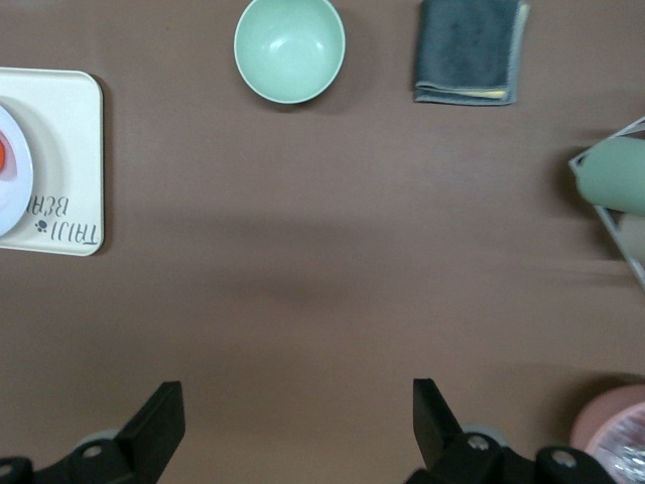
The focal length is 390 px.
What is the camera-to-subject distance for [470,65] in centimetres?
47.4

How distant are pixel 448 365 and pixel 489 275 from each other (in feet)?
0.449

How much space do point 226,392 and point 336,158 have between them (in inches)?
15.12

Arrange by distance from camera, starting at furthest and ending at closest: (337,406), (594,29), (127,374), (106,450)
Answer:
(127,374), (337,406), (594,29), (106,450)

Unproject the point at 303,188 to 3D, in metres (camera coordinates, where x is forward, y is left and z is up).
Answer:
(0.534, 0.029, 0.076)

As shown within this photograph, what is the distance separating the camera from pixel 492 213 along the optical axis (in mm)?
506

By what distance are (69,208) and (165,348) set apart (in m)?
0.257

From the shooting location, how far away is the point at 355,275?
0.541 meters

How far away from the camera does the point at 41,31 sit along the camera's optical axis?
21.73 inches

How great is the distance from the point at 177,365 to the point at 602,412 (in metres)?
0.572

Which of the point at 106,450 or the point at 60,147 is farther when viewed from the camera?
the point at 60,147

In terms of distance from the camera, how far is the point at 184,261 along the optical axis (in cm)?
57.1

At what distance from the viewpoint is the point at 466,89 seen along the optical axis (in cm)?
47.9

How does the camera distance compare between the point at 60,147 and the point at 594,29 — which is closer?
the point at 594,29

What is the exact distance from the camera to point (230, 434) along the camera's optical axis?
0.599m

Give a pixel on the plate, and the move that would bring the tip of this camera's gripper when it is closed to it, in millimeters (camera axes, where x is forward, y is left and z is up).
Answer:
(13, 171), offset (420, 460, 168)

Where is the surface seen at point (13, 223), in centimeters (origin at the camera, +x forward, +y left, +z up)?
(59.3, 47.8, 3.1)

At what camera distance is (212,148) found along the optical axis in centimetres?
54.3
